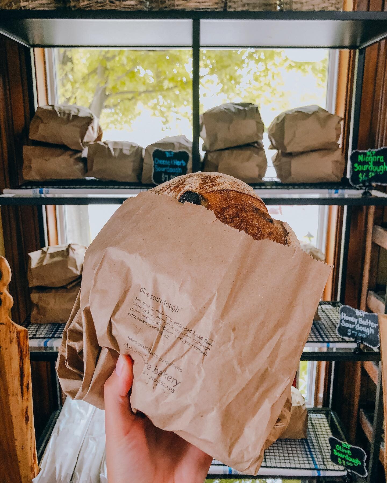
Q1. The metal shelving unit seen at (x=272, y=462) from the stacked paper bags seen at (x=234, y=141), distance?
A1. 1.02 meters

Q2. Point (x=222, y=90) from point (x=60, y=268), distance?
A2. 0.86 meters

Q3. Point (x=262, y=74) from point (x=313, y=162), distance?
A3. 0.48 meters

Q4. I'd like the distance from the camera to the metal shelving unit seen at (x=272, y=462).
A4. 1.58 meters

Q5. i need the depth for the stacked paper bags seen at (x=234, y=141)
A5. 1.48 meters

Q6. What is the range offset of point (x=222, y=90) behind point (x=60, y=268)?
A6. 0.26 meters

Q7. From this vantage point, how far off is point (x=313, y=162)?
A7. 1.50 meters

